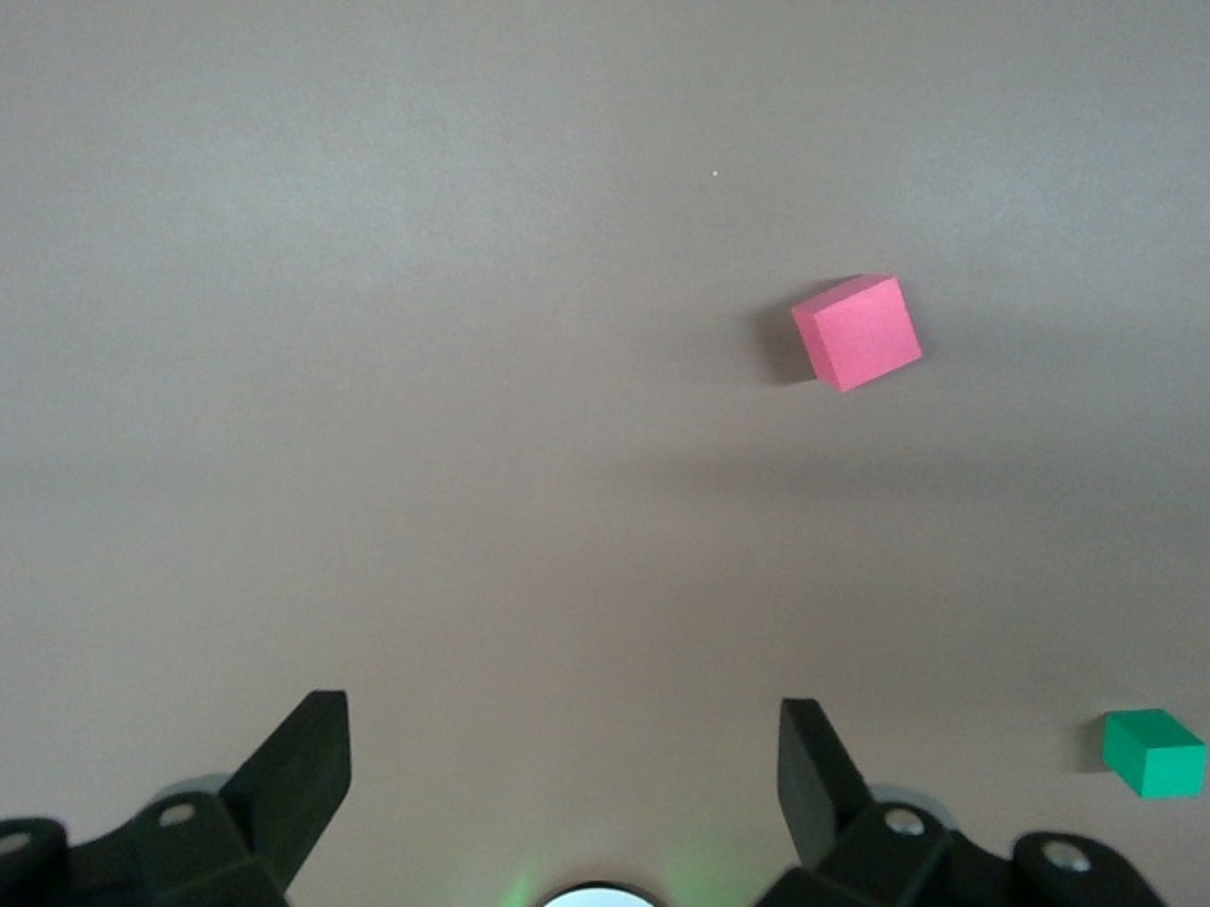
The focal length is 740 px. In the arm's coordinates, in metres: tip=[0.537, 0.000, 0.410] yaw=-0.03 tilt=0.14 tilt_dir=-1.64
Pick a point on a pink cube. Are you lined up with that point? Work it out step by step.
Pink cube: pixel (855, 331)
Where the gripper would land: (600, 419)
Error right in the image ≈ 0.174 m
Error up in the image ≈ 0.068 m
Image right, in the arm's axes = (cos(yaw), sin(yaw)) = (cos(-0.03), sin(-0.03)) = (1.000, -0.030)
Image up, in the arm's axes = (-sin(yaw), cos(yaw)) = (0.030, 1.000)
Move = error right × image right + error up × image up = 0.174 × (1.000, -0.030) + 0.068 × (0.030, 1.000) = (0.176, 0.063) m
Target = tip + move = (0.537, 0.000) + (0.176, 0.063) = (0.713, 0.063) m
Distance to move = √(0.176² + 0.063²) = 0.187 m
Lined up (within 0.02 m)? 0.187 ≥ 0.02, so no
